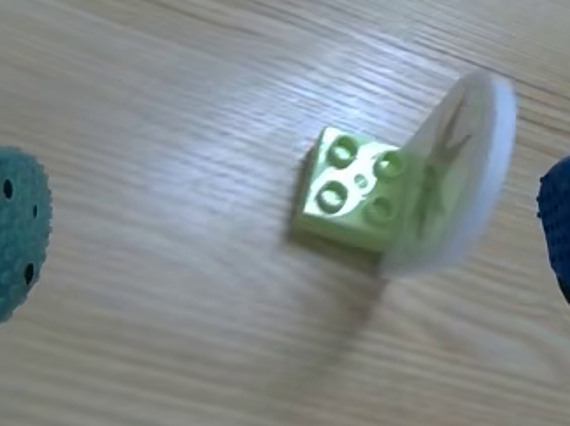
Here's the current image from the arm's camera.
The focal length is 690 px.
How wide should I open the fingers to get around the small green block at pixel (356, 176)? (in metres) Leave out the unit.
0.034

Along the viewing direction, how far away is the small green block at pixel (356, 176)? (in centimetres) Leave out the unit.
22.7

